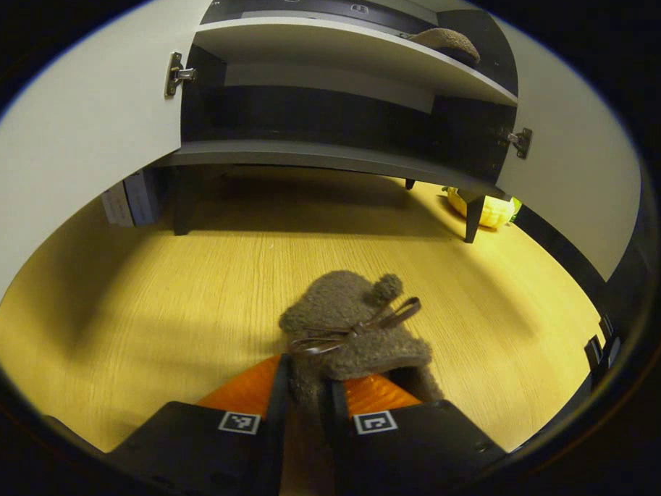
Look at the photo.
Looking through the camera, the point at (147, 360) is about 0.124 metres away.
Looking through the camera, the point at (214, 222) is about 0.303 metres away.
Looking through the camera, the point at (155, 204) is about 0.277 metres away.
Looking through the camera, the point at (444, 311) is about 0.231 metres away.
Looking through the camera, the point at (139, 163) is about 0.125 metres away.
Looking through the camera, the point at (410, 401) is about 0.080 metres away.
